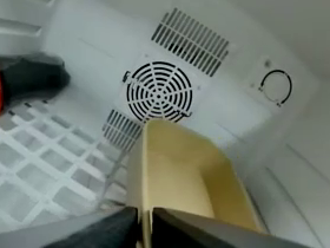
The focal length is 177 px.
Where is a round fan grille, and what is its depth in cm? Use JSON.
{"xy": [158, 91], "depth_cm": 22.3}
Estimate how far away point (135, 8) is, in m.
0.195
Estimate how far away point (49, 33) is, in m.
0.211
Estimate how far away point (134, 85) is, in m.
0.225
